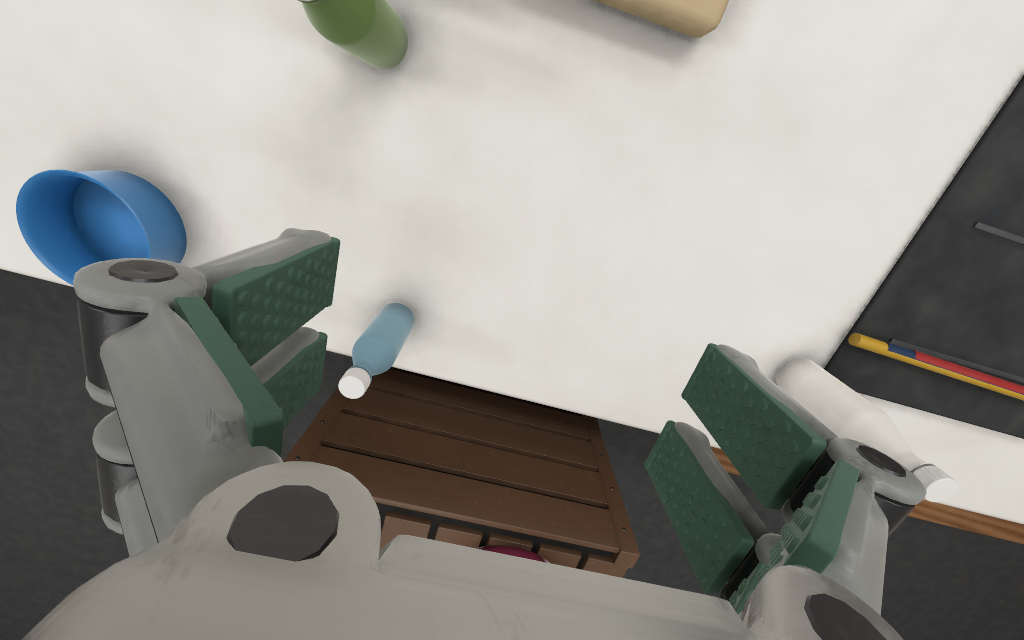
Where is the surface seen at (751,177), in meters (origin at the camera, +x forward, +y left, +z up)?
(0.443, -0.261, 0.156)

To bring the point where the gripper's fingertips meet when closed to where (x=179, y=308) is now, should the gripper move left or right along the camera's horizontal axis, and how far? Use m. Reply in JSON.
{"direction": "left", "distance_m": 0.050}

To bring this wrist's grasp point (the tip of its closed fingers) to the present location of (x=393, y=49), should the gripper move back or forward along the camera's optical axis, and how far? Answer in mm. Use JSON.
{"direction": "forward", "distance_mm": 233}

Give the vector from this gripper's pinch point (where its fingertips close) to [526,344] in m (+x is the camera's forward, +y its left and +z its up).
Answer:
(0.394, -0.019, -0.017)

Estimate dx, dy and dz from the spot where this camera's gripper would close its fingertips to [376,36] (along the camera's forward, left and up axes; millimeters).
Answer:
(189, 105, 236)

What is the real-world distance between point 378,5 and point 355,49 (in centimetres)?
3.6

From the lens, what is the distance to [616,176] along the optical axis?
443 millimetres

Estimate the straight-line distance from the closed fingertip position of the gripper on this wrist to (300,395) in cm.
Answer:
6.1

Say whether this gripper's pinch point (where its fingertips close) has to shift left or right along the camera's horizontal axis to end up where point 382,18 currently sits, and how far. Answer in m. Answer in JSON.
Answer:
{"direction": "left", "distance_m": 0.100}

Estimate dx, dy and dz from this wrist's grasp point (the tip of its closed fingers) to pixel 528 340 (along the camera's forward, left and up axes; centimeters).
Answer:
(39.1, -2.2, -1.2)

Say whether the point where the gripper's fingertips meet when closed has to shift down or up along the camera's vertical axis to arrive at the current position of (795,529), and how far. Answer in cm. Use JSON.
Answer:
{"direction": "down", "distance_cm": 2.2}

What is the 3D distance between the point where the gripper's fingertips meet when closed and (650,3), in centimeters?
38.5

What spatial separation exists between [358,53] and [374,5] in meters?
0.046

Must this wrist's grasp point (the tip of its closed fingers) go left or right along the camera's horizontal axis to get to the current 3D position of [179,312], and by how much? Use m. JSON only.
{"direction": "left", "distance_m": 0.050}

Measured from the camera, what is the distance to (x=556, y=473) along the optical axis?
66.4 cm

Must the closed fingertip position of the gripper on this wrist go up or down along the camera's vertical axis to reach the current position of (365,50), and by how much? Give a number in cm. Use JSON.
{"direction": "up", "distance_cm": 23.1}

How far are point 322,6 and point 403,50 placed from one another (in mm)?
133

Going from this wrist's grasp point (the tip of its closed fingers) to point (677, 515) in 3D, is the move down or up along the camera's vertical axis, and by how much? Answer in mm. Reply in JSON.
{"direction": "down", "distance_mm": 43}

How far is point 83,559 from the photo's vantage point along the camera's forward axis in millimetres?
1802

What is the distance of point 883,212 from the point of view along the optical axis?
0.458m
